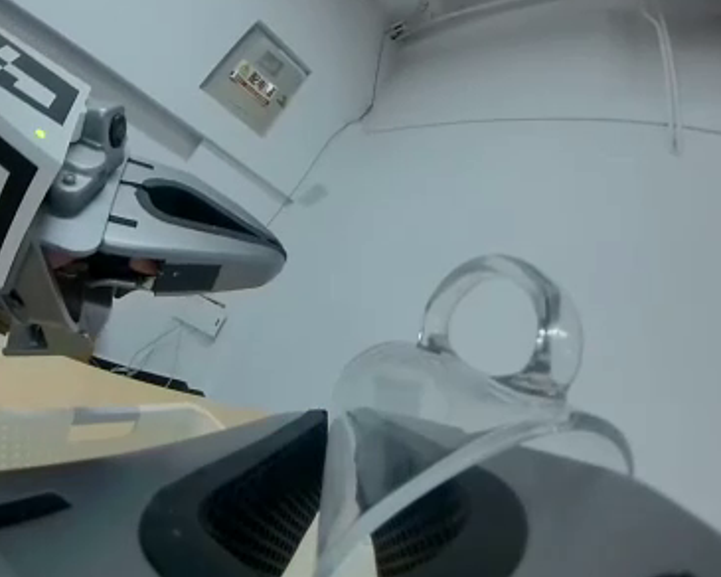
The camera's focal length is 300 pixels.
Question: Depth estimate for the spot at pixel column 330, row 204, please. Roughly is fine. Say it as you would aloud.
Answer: one hundred sixty-five centimetres

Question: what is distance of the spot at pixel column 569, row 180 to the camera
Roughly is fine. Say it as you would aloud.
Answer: eighty-five centimetres

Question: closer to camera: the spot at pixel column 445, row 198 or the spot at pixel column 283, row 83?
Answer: the spot at pixel column 445, row 198

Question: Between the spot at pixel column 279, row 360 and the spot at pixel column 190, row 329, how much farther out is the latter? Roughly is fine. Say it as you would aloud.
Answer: twenty-five centimetres

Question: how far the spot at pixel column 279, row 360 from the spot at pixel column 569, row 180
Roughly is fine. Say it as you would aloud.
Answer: one hundred thirty-nine centimetres

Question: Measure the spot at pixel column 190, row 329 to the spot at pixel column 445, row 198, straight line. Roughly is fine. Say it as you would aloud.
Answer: one hundred fifty-seven centimetres

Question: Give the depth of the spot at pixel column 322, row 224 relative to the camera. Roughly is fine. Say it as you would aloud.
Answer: one hundred sixty-two centimetres

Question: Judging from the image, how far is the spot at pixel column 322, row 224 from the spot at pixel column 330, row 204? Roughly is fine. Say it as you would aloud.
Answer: thirteen centimetres

